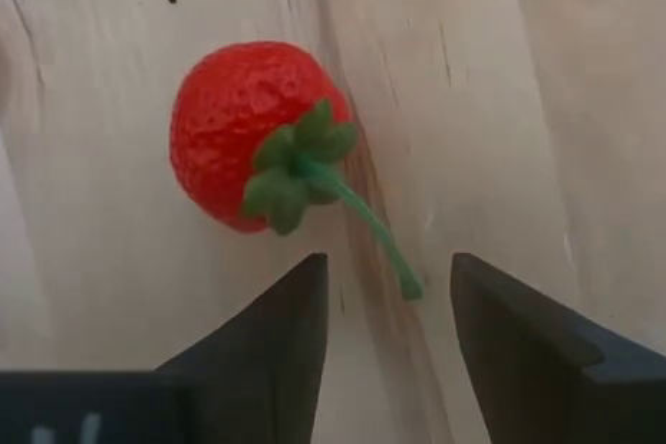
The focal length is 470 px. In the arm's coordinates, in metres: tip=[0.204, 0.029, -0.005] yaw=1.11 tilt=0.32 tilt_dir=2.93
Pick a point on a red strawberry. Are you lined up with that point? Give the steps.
Red strawberry: pixel (256, 135)
Where the gripper would land: (397, 258)
Error right in the image ≈ -0.027 m
Error up in the image ≈ 0.029 m
Image right, in the arm's axes = (cos(yaw), sin(yaw)) = (cos(1.11), sin(1.11)) = (0.445, 0.896)
Image up, in the arm's axes = (-sin(yaw), cos(yaw)) = (-0.896, 0.445)
Move = error right · image right + error up · image up = -0.027 · (0.445, 0.896) + 0.029 · (-0.896, 0.445) = (-0.038, -0.011) m
Goal = tip + move = (0.204, 0.029) + (-0.038, -0.011) = (0.166, 0.018) m
Distance to move = √((-0.038)² + (-0.011)²) = 0.040 m
Lined up (within 0.02 m)? 0.040 ≥ 0.02, so no
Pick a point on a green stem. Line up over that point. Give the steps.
Green stem: pixel (371, 220)
Where the gripper would land: (397, 258)
Error right in the image ≈ -0.006 m
Error up in the image ≈ 0.010 m
Image right, in the arm's axes = (cos(yaw), sin(yaw)) = (cos(1.11), sin(1.11)) = (0.445, 0.896)
Image up, in the arm's axes = (-sin(yaw), cos(yaw)) = (-0.896, 0.445)
Move = error right · image right + error up · image up = -0.006 · (0.445, 0.896) + 0.010 · (-0.896, 0.445) = (-0.012, -0.001) m
Goal = tip + move = (0.204, 0.029) + (-0.012, -0.001) = (0.192, 0.028) m
Distance to move = √((-0.012)² + (-0.001)²) = 0.012 m
Already lined up (within 0.02 m)? 0.012 < 0.02, so yes
